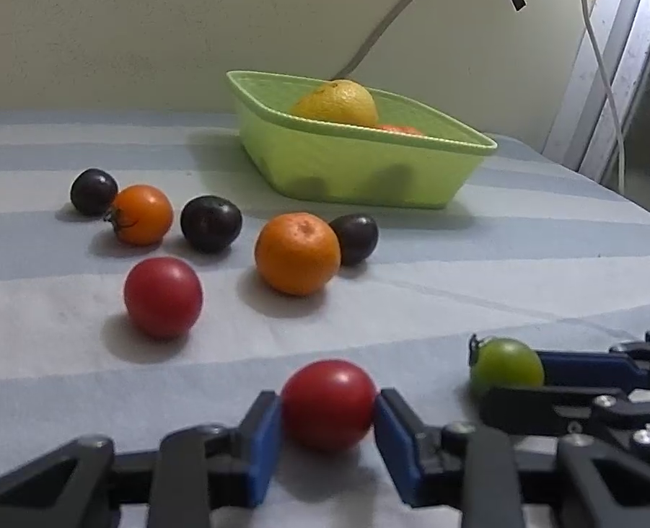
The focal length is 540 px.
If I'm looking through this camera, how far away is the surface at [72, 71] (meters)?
0.431 m.
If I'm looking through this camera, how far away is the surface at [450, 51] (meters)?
0.609 m.
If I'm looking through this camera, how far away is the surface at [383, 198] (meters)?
0.347 m.
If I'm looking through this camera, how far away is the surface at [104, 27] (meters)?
0.423 m.
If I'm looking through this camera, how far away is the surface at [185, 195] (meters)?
0.304 m.
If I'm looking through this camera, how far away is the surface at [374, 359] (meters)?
0.212 m.
